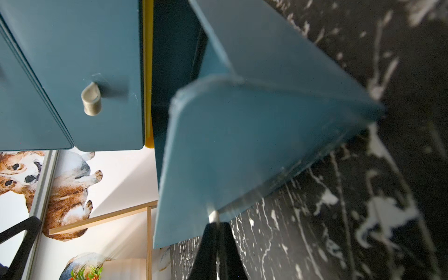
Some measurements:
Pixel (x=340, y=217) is 0.00 m above the table.
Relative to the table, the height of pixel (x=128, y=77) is 0.09 m.
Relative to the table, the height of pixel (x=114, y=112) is 0.11 m.
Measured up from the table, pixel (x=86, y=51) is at 0.11 m.
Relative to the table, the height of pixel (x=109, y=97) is 0.11 m.
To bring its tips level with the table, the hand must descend 0.04 m.
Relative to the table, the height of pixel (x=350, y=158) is 0.00 m.
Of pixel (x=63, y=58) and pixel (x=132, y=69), pixel (x=132, y=69) is lower.
